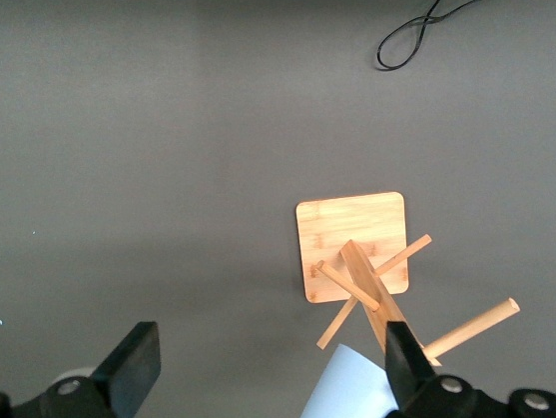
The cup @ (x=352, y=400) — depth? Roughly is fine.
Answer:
Somewhere near 29cm.
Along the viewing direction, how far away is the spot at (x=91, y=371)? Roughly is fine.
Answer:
I'd estimate 64cm.
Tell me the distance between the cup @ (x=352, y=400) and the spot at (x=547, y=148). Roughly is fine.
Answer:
Estimated: 49cm.
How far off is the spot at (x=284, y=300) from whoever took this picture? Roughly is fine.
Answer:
It's roughly 61cm from the lens.
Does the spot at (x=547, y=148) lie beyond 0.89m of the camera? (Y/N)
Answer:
N
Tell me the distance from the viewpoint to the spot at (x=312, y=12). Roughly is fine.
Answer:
Close to 53cm.
